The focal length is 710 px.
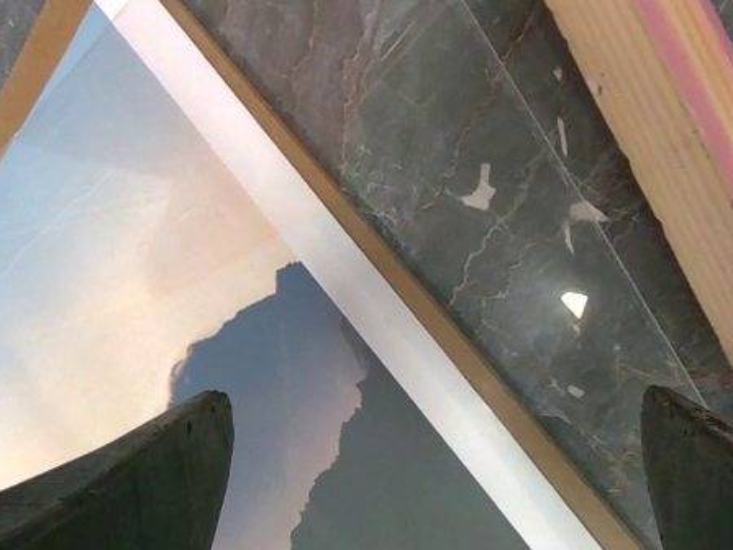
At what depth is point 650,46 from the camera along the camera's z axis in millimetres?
125

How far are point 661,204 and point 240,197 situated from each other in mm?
109

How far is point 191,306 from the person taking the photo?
0.212 m

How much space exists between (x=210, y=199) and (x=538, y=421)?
0.346 ft

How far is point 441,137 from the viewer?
16.7cm

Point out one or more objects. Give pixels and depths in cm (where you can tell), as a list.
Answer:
- clear sheet (459, 186)
- brown backing board (54, 28): 21.5 cm

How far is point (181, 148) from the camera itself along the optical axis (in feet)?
0.660

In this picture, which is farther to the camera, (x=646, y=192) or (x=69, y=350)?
(x=69, y=350)

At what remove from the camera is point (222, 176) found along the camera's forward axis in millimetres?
196

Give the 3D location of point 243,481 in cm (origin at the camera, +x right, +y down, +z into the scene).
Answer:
(-3.7, 6.3, 21.7)

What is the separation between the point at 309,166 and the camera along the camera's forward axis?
0.184 m

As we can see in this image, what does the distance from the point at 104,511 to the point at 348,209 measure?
103 millimetres

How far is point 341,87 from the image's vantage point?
0.579 ft

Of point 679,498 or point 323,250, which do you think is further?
point 323,250

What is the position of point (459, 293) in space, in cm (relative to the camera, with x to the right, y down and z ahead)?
(2.3, 0.4, 17.3)

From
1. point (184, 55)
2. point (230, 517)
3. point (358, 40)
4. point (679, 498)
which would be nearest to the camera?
point (679, 498)

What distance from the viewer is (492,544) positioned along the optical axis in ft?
0.595

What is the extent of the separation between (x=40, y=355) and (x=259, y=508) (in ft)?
0.308
